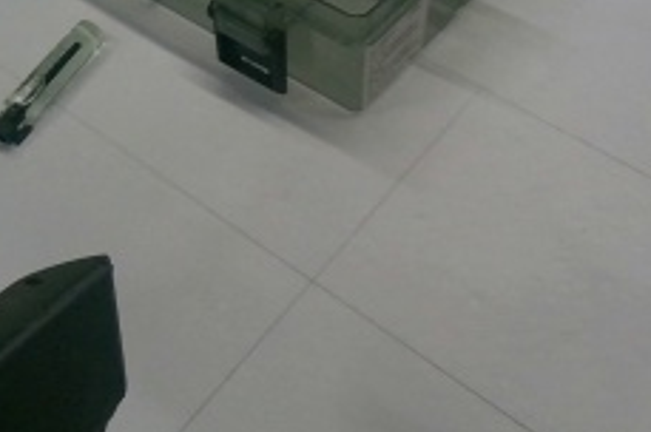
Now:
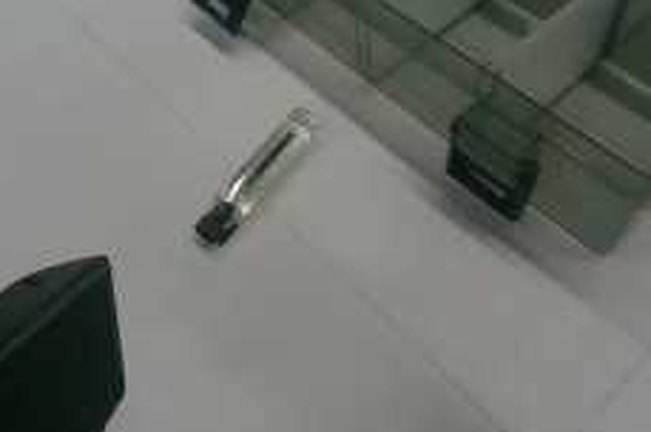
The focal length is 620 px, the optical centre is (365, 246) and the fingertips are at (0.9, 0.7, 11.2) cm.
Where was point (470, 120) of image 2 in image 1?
[222, 1]
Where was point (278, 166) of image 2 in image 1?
[67, 73]
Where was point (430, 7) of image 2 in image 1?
out of view
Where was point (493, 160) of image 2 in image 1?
[246, 33]
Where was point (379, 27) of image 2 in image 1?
out of view
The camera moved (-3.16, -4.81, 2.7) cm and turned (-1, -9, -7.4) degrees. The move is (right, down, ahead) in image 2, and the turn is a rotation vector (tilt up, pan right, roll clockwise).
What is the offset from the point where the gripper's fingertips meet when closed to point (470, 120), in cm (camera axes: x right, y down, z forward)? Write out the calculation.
Match in image 1: (222, 1)
Lens distortion: small
With the camera's turn undone = (222, 1) rotated by (1, 9, 7.4) degrees = (354, -17)
Shift in y = -17 - 120 = -137 px
Pixels from centre = -17 - 246 = -263 px
Depth = (focal length * move down - pixels from centre * move ahead) / shift = (620 * (-4.81) - (-263) * 2.7) / (-137) = (-2982.2 - (-710.1)) / (-137) = -2272.1 / (-137) = 16.6 cm
Right of the camera = (x - centre x) * depth / focal length = (470 - 365) * 16.6 / 620 = 2.8 cm
Down from the camera = (y - centre y) * depth / focal length = (120 - 246) * 16.6 / 620 = -3.4 cm
From the fingertips = (right, down, depth) - fingertips = (2.8, -3.4, 16.6) - (0.9, 0.7, 11.2) = (1.9, -4.1, 5.4) cm
Between the fingers? no
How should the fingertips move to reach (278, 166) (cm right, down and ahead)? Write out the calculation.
Match in image 1: (67, 73)
Lens distortion: small
With the camera's turn undone = (67, 73) rotated by (1, 9, 7.4) degrees = (201, 42)
Shift in y = 42 - 166 = -124 px
Pixels from centre = 42 - 246 = -204 px
Depth = (focal length * move down - pixels from centre * move ahead) / shift = (620 * (-4.81) - (-204) * 2.7) / (-124) = (-2982.2 - (-550.8)) / (-124) = -2431.4 / (-124) = 19.6 cm
Right of the camera = (x - centre x) * depth / focal length = (278 - 365) * 19.6 / 620 = -2.8 cm
Down from the camera = (y - centre y) * depth / focal length = (166 - 246) * 19.6 / 620 = -2.5 cm
From the fingertips = (right, down, depth) - fingertips = (-2.8, -2.5, 19.6) - (0.9, 0.7, 11.2) = (-3.7, -3.2, 8.4) cm
Between the fingers? no
